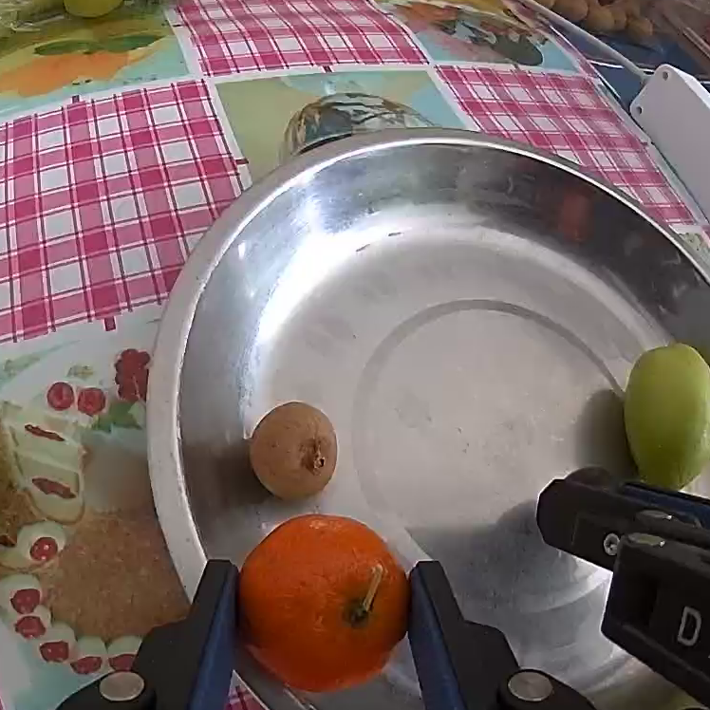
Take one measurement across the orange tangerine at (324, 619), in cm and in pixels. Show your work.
Real size ≈ 3.7 cm
Endpoints: (324, 514), (324, 692)
Apparent size = 692 - 514 = 178 px
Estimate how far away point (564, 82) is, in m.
0.291
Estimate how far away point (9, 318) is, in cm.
18.1
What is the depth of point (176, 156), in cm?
21.8
